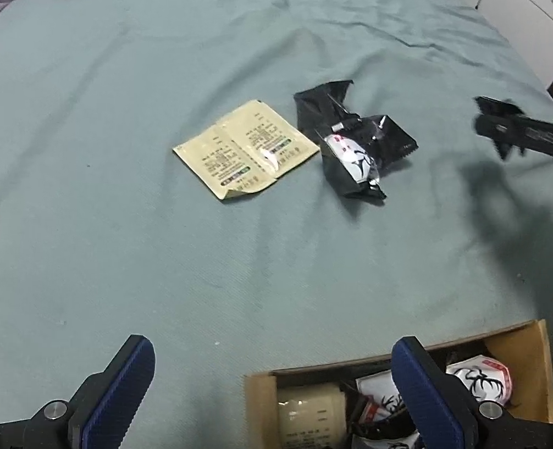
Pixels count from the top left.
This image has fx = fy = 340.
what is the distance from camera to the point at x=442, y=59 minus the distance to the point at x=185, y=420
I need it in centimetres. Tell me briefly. The point at x=442, y=59 sits 23.6 cm further back.
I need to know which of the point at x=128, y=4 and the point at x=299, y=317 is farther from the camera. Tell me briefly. That's the point at x=128, y=4.
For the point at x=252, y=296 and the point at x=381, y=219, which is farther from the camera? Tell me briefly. It's the point at x=381, y=219.
